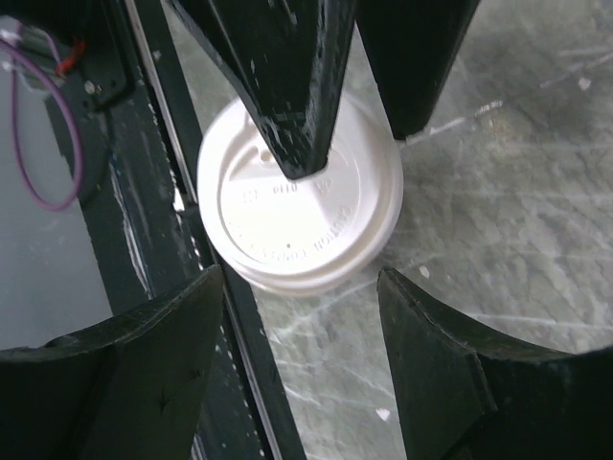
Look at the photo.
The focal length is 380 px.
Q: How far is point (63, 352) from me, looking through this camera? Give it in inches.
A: 2.6 inches from the camera.
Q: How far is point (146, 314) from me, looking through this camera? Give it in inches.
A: 3.7 inches from the camera.
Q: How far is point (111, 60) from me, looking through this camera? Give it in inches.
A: 13.4 inches from the camera.
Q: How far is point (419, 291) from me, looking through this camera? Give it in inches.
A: 4.5 inches from the camera.
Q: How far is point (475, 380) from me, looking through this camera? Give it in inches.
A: 2.4 inches from the camera.
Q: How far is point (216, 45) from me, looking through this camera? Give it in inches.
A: 3.6 inches from the camera.
